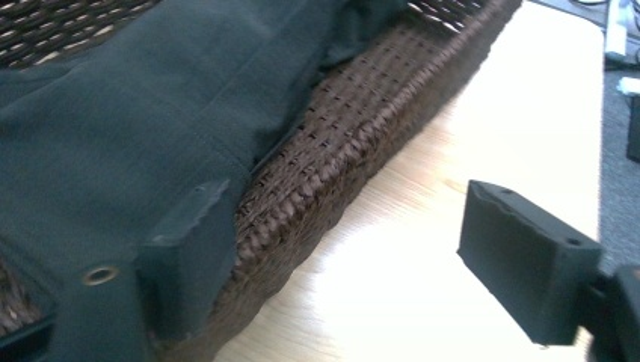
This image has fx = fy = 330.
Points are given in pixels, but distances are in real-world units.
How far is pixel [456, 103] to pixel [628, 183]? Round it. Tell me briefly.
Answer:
Roughly 114 cm.
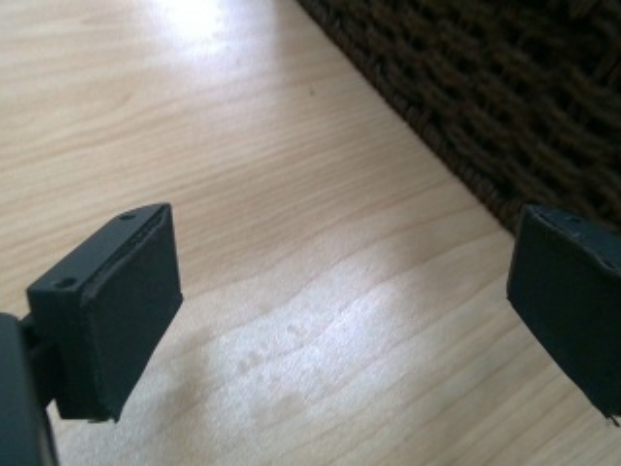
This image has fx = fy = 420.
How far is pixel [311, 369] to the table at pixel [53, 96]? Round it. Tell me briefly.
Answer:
Roughly 15 cm.
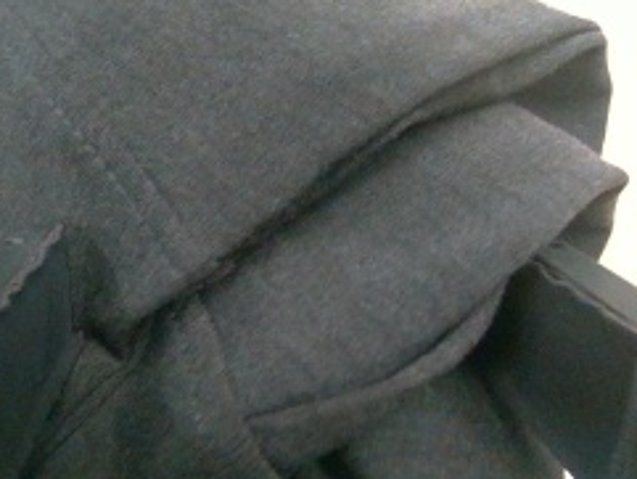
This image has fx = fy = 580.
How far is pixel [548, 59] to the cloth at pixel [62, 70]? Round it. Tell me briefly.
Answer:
Roughly 9 cm.
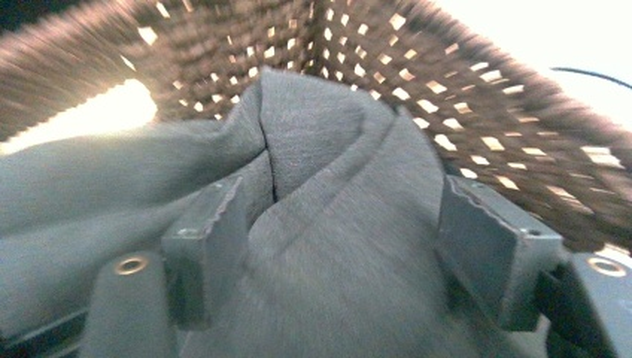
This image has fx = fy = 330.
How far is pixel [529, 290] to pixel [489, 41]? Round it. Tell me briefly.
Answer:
Roughly 7 cm.
